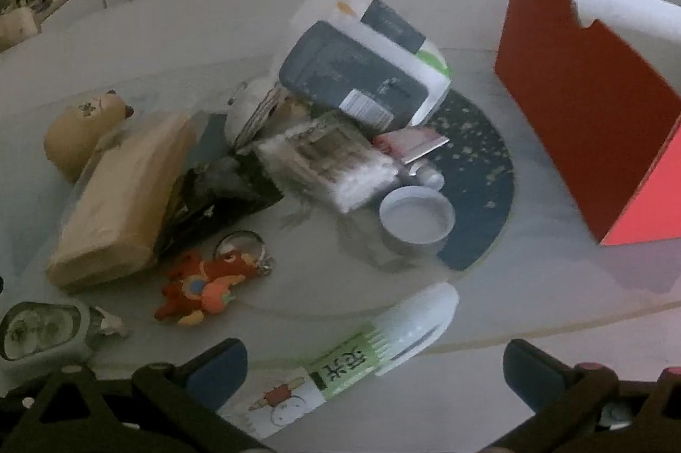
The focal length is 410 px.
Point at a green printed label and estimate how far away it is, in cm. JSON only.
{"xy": [352, 358], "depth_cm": 15.8}
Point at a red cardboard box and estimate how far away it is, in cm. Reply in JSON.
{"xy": [649, 164], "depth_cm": 16.9}
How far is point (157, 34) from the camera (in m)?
0.39
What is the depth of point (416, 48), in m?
0.25
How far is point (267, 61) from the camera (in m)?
0.34
